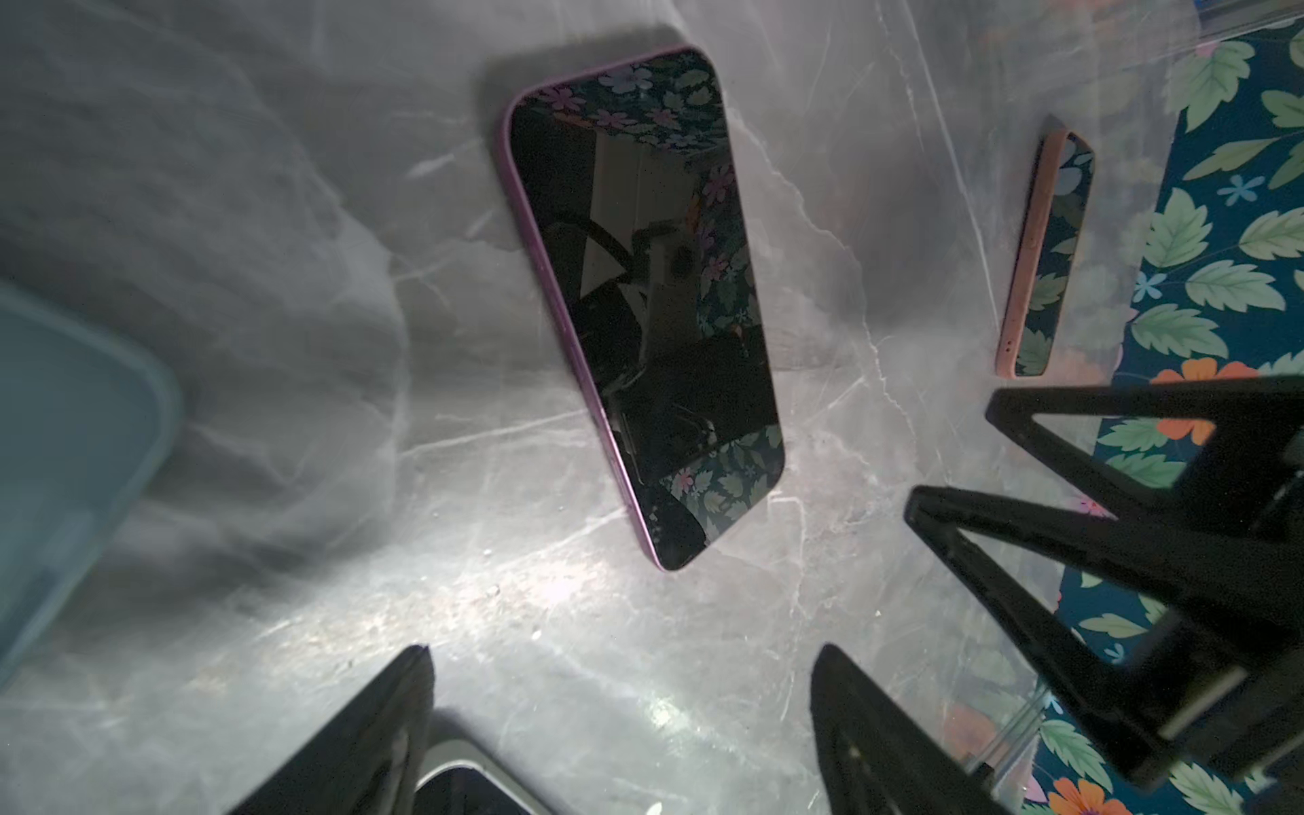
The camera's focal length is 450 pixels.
Measured point to point, the rectangular phone at pixel (x=613, y=142) and the purple phone case at pixel (x=513, y=185) are 29 mm apart.
The object referred to as the rectangular phone at pixel (x=613, y=142) is roughly 143 mm long.
The z-distance from the camera to the purple phone case at pixel (x=513, y=185) is 113 mm.
